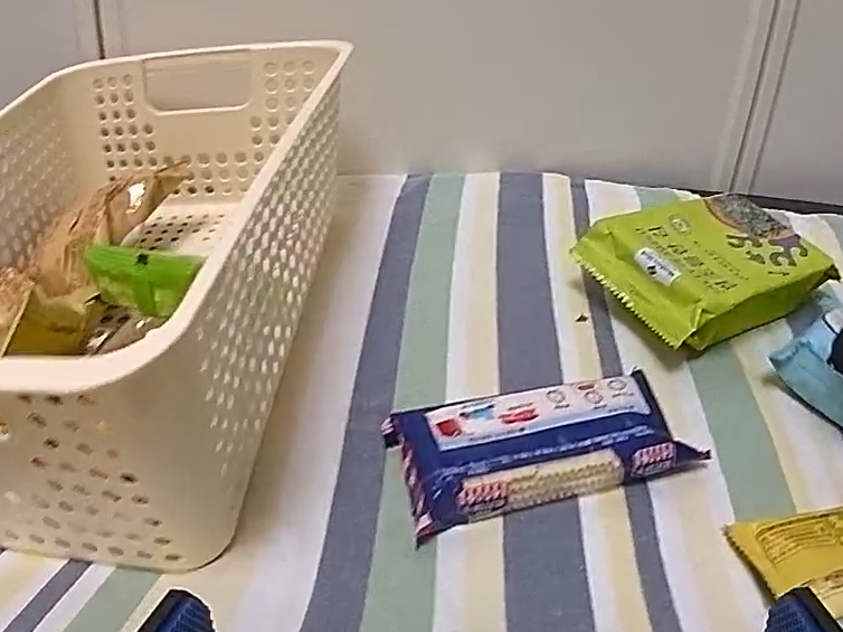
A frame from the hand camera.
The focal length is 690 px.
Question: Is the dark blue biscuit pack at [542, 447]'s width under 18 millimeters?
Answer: Nope.

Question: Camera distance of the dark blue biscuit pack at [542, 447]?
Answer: ~0.252 meters.

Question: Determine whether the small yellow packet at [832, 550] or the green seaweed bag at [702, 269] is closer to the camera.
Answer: The small yellow packet.

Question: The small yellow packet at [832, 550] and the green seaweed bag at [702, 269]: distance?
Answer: ~0.156 meters.

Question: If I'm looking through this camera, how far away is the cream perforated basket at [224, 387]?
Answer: ~0.204 meters.

